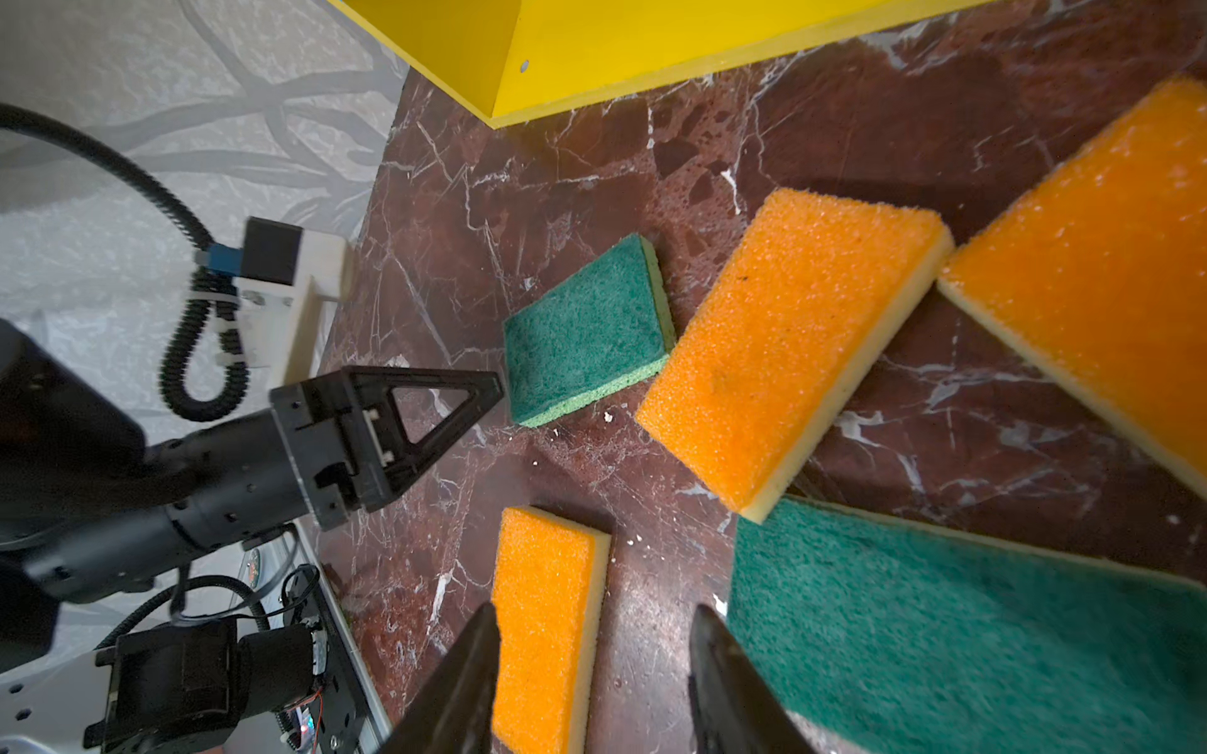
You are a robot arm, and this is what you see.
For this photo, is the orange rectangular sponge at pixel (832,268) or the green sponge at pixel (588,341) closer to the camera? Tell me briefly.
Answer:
It's the orange rectangular sponge.
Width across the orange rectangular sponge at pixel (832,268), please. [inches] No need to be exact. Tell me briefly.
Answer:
Approximately 3 inches.
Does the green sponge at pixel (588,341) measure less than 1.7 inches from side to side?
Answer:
no
